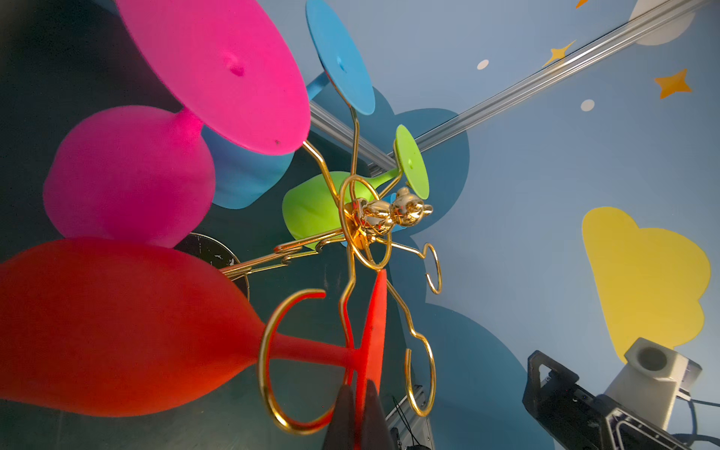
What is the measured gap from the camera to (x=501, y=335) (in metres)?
0.717

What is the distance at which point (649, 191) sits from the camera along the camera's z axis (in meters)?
0.554

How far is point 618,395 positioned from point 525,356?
48.6 centimetres

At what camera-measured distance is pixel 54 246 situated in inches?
4.46

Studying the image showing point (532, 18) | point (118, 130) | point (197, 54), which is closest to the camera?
point (197, 54)

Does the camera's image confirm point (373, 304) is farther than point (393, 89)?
No

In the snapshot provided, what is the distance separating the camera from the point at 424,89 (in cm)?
61.8

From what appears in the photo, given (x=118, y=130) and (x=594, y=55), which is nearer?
(x=118, y=130)

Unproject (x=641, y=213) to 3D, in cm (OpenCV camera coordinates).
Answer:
(63.6, -7.8, 56.2)

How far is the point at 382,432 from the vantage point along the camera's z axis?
0.069 m

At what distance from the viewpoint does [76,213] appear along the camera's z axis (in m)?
0.142

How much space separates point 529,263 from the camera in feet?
2.226

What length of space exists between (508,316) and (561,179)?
358mm

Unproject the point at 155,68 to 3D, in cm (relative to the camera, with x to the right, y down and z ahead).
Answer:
(-6.0, -5.2, 7.7)

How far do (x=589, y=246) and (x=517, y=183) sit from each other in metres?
0.218

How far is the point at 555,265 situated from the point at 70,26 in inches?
37.94

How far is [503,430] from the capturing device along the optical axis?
2.345ft

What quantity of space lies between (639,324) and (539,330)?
0.611 ft

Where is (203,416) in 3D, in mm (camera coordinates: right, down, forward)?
(-195, 198, 325)

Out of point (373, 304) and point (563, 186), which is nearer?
point (373, 304)

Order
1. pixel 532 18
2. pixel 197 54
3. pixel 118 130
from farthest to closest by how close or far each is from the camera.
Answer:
1. pixel 532 18
2. pixel 118 130
3. pixel 197 54

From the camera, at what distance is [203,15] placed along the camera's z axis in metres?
0.092

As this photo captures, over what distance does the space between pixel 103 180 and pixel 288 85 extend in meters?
0.112
